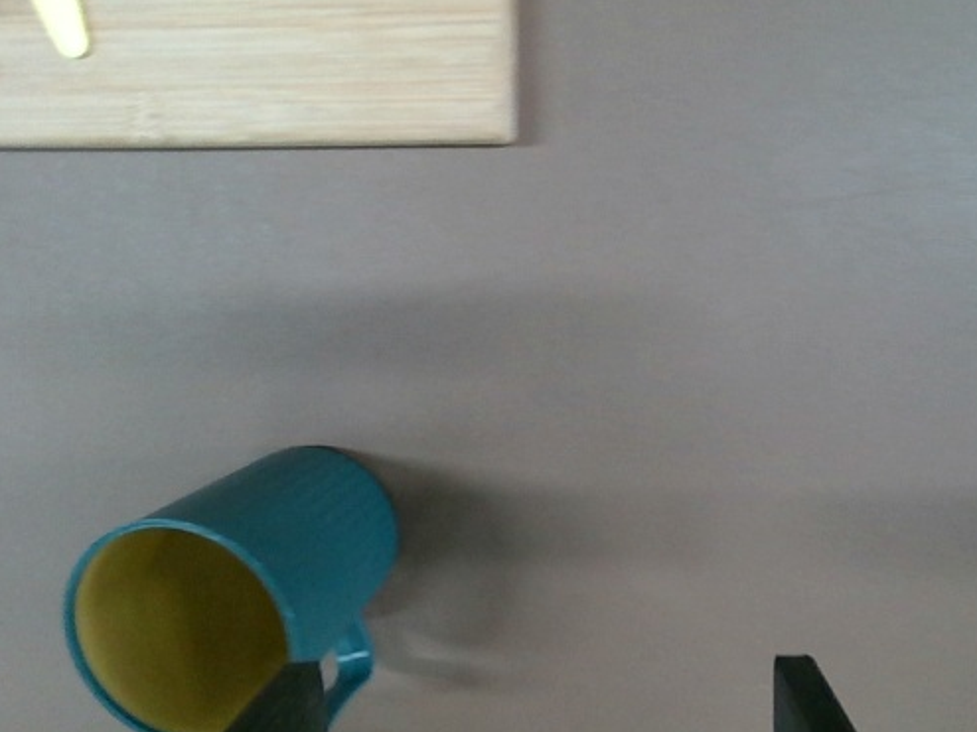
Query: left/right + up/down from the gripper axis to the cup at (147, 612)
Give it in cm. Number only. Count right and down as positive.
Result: [-15.4, 3.3]
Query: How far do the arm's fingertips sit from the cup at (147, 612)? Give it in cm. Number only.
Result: 19.3
